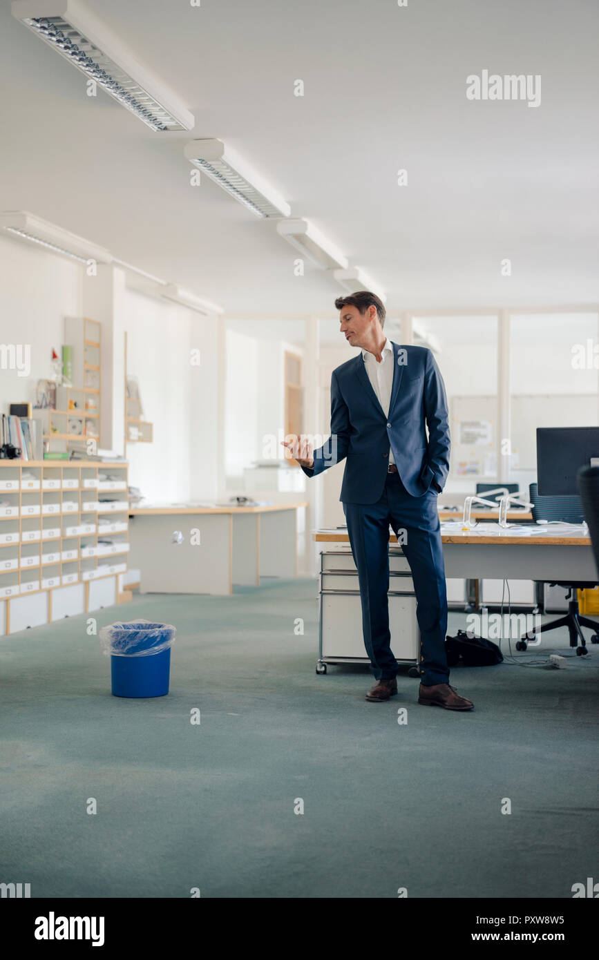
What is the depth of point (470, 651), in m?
4.820
